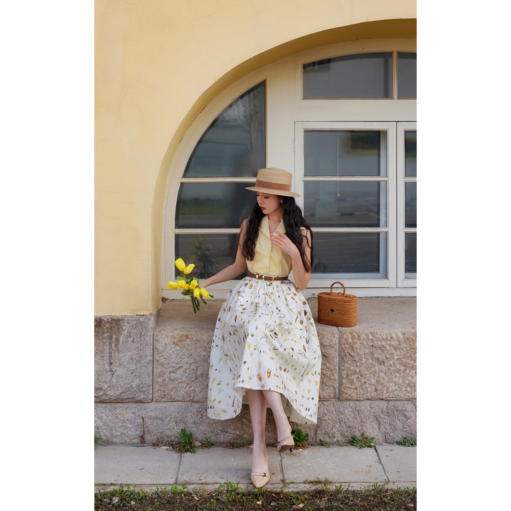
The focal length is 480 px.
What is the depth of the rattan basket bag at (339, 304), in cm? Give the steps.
Opposite edges: (337, 281), (337, 326)
Physical size ≈ 29.1 cm
Apparent size = 326 − 281 = 45 px
Distance = focal length × physical size ÷ apparent size = 480 × 29.1 ÷ 45 = 310.4 cm
